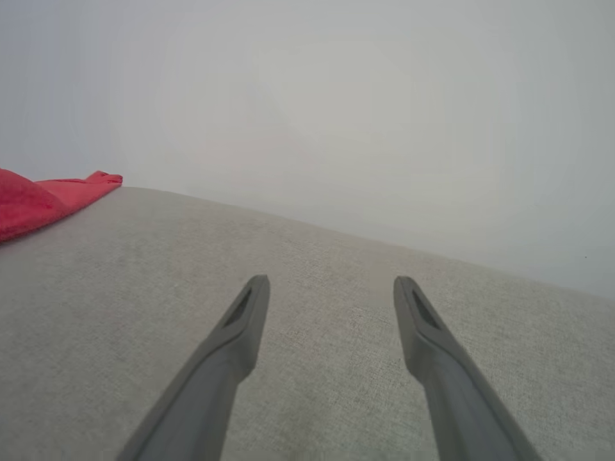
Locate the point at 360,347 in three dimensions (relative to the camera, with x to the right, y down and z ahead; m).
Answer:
(0.035, 0.077, 0.207)

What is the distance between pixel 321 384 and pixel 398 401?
44 millimetres

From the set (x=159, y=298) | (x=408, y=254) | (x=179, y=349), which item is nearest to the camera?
(x=179, y=349)

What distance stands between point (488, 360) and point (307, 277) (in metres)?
0.149

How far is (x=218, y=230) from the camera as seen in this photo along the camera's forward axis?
0.377 metres

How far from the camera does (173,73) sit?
0.624 metres

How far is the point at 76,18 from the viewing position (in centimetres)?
67.9

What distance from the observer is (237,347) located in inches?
3.24

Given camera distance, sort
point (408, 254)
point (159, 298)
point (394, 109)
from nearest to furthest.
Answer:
point (159, 298) → point (408, 254) → point (394, 109)

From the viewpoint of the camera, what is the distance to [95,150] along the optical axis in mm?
857

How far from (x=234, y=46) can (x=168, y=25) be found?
153mm

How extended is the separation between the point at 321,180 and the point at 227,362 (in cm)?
50.8

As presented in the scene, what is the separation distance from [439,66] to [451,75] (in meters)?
0.020

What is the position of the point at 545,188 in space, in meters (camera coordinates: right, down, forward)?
(0.319, -0.056, 0.403)

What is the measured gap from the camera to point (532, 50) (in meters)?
0.346

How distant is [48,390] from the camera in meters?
0.194

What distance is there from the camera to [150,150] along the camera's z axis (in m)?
0.751

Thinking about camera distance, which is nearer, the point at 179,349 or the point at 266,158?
the point at 179,349

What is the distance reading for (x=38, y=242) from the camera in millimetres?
368

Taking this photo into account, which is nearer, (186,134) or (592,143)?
(592,143)

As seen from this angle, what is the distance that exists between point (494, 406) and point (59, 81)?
1050mm

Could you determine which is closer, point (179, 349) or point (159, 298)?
point (179, 349)

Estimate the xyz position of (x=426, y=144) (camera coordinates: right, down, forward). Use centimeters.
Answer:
(17.5, -12.6, 45.5)
